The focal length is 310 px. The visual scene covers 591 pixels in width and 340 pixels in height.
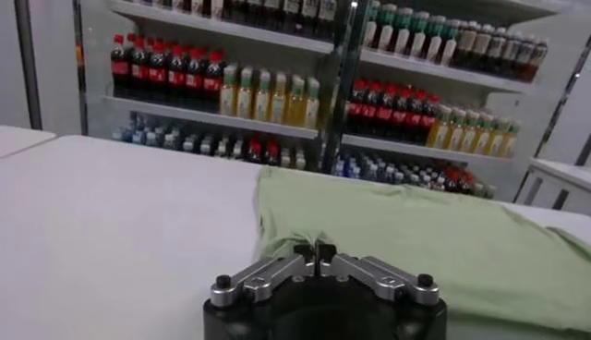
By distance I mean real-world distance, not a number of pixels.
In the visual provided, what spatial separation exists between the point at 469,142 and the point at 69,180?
1544 mm

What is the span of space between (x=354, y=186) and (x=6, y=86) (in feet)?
7.122

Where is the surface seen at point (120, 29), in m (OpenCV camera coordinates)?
(-0.836, -0.695, 1.440)

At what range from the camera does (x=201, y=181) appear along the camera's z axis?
0.512 metres

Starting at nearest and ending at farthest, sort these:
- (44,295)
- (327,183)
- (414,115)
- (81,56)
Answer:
(44,295), (327,183), (81,56), (414,115)

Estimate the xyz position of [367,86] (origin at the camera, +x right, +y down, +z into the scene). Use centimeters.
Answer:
(32.6, -40.0, 137.3)

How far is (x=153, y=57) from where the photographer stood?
3.959 ft

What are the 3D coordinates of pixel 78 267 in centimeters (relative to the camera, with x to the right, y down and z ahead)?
(-21.4, 9.1, 29.6)

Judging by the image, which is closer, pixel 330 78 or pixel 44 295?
pixel 44 295

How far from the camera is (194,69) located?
1.237 meters

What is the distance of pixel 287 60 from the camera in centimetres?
152.3

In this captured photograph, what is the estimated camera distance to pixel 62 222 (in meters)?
0.353

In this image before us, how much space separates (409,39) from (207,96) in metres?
0.906

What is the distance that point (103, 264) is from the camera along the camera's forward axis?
1.005 feet

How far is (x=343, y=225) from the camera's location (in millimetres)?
464

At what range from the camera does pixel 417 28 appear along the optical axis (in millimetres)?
1302

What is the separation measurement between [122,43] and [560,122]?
2.676 meters

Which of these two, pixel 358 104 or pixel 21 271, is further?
pixel 358 104

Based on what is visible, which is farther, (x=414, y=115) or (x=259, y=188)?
(x=414, y=115)

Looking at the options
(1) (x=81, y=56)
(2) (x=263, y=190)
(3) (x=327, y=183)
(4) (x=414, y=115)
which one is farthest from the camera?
(4) (x=414, y=115)

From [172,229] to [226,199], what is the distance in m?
0.112

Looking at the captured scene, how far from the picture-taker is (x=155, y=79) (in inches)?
48.39

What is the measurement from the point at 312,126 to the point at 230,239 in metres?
1.021
